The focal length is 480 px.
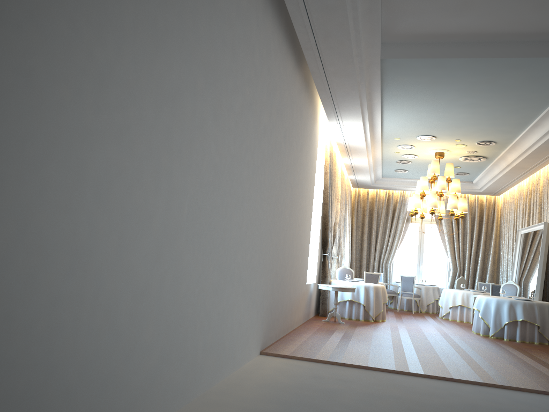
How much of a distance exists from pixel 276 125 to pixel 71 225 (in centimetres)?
424

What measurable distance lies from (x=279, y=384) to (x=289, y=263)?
3065 mm

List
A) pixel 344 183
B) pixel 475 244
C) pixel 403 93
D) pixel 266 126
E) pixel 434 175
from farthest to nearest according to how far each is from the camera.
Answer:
1. pixel 475 244
2. pixel 344 183
3. pixel 434 175
4. pixel 403 93
5. pixel 266 126

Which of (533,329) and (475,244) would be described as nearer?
(533,329)

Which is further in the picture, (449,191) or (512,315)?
(449,191)

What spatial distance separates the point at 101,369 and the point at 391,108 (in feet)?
25.9

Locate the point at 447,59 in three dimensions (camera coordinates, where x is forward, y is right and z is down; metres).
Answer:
(6.94, 2.53, -2.14)

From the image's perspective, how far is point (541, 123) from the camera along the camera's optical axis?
30.1ft

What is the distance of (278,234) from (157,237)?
12.1 ft

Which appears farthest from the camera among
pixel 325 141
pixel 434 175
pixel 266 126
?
pixel 434 175

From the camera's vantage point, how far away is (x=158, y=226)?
3174mm

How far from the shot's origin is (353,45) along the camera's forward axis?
628 cm

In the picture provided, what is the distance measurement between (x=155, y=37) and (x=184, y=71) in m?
0.45

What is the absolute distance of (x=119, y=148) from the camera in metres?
2.66

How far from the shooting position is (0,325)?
1903 millimetres

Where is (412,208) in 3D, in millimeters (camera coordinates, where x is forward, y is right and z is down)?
(11888, 3438, 60)

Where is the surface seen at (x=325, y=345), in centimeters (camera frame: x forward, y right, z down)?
(706, 76, 207)

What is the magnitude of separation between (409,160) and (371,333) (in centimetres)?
616

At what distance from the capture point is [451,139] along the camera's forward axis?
36.1ft

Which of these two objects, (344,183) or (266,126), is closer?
(266,126)

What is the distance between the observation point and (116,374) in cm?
278

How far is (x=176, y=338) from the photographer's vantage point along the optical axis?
11.7ft

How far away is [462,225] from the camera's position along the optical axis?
643 inches
